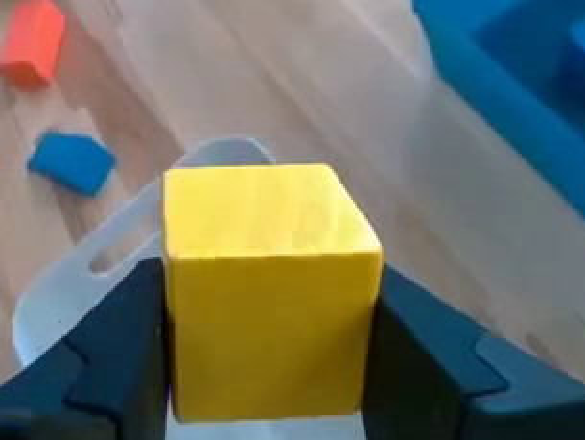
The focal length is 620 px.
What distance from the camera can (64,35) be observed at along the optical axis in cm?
45.2

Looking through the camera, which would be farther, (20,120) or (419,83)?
(20,120)

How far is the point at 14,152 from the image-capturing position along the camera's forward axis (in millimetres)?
414

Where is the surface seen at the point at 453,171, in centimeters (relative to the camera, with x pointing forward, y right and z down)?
(33.9, 8.2, -2.6)

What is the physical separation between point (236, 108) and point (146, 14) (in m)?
0.12

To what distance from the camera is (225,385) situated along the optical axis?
0.09 metres

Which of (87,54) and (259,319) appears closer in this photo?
(259,319)

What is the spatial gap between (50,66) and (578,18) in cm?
34.0

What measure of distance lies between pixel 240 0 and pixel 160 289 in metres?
0.37

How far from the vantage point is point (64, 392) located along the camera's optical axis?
61 millimetres

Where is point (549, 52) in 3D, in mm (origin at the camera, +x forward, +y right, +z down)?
(355, 136, -91)

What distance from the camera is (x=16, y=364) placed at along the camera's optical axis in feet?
1.14

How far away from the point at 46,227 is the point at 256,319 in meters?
0.33

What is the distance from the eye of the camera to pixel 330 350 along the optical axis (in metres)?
0.09

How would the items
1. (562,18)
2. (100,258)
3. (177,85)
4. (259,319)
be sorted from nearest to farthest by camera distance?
(259,319) → (100,258) → (562,18) → (177,85)

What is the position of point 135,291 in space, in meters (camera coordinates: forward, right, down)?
(0.090, -0.023, 0.010)

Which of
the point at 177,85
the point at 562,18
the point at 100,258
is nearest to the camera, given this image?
the point at 100,258

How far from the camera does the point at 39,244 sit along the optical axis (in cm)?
37.7

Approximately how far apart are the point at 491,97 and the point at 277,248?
0.25 m

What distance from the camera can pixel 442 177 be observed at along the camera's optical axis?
1.112 ft

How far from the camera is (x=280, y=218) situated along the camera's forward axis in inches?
3.65

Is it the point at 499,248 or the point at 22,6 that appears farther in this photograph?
the point at 22,6

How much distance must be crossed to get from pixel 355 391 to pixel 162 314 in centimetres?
3.1
